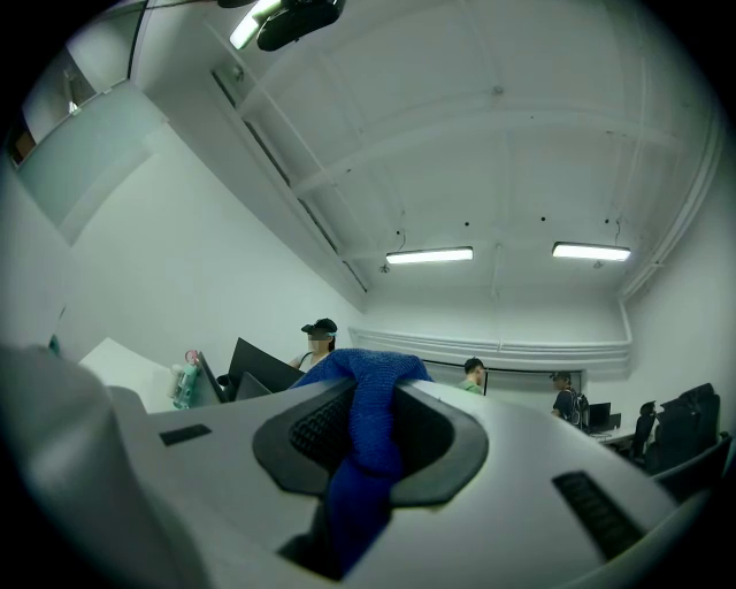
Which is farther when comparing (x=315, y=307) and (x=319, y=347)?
(x=315, y=307)

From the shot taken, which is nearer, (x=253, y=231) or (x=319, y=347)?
(x=319, y=347)

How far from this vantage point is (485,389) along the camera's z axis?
2421 millimetres

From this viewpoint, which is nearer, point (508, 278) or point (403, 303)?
point (508, 278)

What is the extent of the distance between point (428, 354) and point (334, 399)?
3215mm

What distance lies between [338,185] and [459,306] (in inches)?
110.34

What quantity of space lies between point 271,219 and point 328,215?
1.016 meters

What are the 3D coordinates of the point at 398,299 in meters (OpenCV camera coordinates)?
(0.549, 0.128, 3.616)

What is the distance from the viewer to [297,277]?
2.427 m

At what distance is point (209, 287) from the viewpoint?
1.386 m

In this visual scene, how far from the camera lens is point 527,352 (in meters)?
2.006

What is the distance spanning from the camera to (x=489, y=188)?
1.682m

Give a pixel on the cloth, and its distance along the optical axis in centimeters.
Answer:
[370, 427], 8.5 centimeters

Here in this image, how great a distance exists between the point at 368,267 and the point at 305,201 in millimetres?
1776

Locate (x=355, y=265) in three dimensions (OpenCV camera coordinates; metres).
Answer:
(-0.354, -0.615, 3.708)

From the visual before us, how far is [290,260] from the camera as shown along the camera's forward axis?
2.331 meters

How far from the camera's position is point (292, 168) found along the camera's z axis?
2.197 m

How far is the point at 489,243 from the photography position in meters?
2.034
